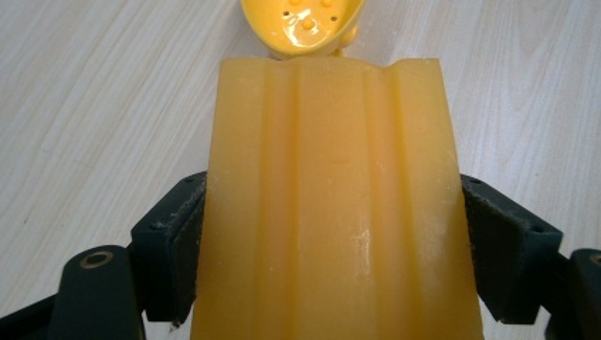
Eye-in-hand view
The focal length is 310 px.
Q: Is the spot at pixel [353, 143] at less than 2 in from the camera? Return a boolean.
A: False
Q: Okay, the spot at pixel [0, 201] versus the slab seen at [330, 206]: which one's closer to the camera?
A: The slab seen at [330, 206].
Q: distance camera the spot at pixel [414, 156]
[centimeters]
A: 8.2 cm.
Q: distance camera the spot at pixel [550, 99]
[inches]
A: 7.8 in.
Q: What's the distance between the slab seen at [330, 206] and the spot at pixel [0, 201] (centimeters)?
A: 24.9 cm.
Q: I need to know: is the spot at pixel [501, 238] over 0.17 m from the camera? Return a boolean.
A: False
